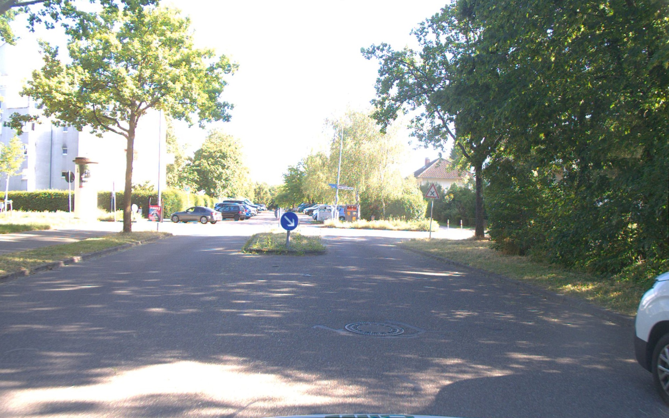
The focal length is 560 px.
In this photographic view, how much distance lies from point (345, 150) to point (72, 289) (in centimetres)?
4553

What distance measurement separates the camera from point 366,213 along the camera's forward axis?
5606 cm

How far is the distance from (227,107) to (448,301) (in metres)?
18.0

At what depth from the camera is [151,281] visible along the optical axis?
38.0ft

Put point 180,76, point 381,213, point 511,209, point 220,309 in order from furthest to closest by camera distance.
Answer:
point 381,213 → point 180,76 → point 511,209 → point 220,309

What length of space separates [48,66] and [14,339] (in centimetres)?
1792

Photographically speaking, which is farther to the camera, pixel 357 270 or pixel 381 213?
pixel 381 213

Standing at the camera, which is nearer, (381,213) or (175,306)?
(175,306)

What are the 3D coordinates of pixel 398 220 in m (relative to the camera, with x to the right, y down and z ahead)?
(4.92, 1.20, 47.21)

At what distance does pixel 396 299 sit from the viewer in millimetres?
9638

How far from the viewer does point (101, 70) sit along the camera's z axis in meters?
24.7

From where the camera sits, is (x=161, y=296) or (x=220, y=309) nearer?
(x=220, y=309)

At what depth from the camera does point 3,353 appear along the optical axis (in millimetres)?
5941

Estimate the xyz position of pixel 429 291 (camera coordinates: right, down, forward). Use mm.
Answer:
(1715, 1568, 10746)

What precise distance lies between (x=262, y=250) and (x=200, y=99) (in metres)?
7.82

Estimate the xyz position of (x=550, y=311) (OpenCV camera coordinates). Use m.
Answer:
(3.44, 1.65, 9.20)

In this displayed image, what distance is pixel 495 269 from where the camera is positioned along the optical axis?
1456 cm

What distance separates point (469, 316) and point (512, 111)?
4.92 m

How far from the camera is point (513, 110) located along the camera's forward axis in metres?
11.4

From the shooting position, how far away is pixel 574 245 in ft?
42.3

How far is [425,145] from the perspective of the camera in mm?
28824

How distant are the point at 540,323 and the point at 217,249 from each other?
44.7 ft

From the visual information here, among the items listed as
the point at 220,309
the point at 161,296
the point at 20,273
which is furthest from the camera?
the point at 20,273
